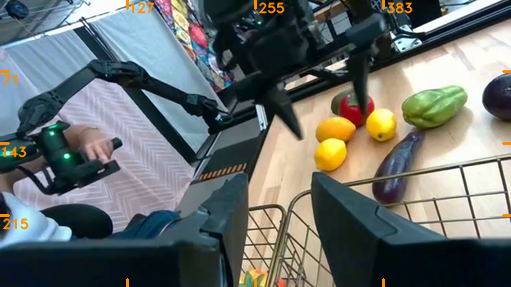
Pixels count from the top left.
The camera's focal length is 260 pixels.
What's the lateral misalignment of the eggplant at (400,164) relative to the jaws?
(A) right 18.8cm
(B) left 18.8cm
(A)
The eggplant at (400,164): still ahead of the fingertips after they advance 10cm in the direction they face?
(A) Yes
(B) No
(A)
